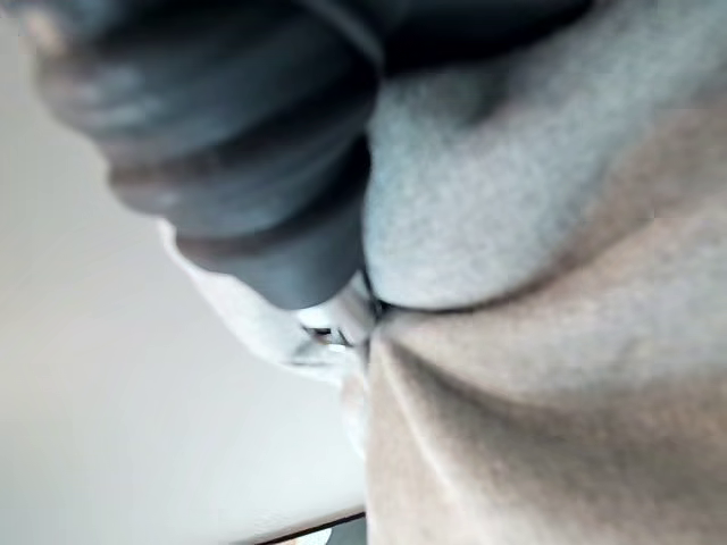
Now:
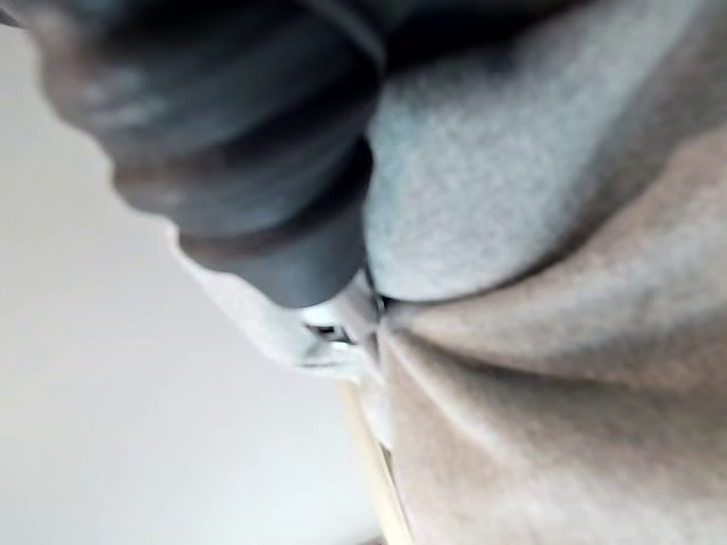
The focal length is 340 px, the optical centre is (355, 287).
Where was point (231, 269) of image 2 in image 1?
on the gripper
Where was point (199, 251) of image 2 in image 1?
on the gripper
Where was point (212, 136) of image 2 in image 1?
on the gripper
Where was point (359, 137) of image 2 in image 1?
on the gripper
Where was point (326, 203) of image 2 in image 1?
on the gripper
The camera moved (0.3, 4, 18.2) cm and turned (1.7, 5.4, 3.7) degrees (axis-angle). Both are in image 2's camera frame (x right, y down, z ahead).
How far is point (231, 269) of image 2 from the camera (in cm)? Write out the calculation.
Same point in image 1: it moves with the camera, so can't triangulate
Estimated depth ≈ 6.7 cm
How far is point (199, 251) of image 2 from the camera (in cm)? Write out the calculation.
Same point in image 1: it moves with the camera, so can't triangulate
Estimated depth ≈ 6.8 cm
